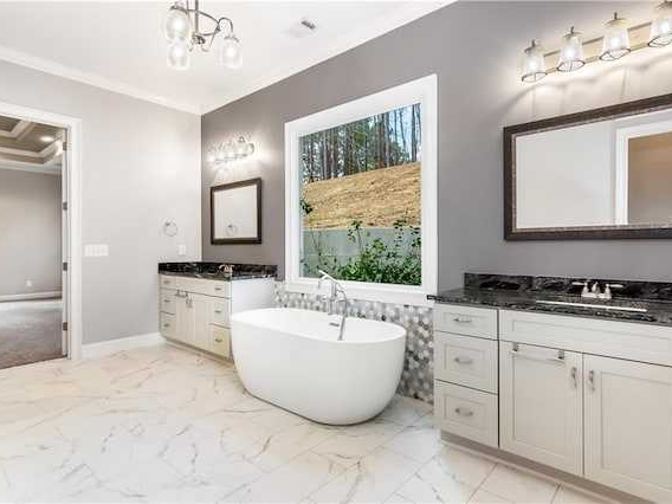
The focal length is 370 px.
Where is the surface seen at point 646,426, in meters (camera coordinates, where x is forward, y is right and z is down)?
(1.46, 1.25, 0.70)

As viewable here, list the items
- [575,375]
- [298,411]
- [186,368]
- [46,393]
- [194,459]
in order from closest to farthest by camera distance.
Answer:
[575,375], [194,459], [298,411], [46,393], [186,368]

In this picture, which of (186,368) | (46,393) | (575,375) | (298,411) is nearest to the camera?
(575,375)

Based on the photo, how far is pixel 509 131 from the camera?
2235 mm

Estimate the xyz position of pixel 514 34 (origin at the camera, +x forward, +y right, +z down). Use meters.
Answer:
(2.23, 1.08, -1.31)

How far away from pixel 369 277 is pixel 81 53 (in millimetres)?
3244

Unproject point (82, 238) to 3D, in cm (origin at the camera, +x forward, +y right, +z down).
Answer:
(382, -253, -14)

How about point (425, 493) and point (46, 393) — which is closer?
point (425, 493)

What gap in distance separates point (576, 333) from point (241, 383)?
2.45 meters

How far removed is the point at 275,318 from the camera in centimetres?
327

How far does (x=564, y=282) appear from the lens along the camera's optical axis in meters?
2.04

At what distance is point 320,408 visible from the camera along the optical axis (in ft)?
7.66

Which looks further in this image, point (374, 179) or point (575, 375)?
point (374, 179)

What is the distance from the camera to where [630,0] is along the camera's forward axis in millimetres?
1860

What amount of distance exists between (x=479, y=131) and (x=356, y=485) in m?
2.13

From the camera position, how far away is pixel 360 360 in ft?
7.13

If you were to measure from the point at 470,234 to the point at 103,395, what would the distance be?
294 centimetres

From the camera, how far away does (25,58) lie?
3.45m

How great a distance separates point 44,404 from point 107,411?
541mm

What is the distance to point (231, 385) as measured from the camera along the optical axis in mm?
3077

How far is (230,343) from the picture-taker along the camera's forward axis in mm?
3478

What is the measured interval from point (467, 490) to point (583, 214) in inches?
60.1
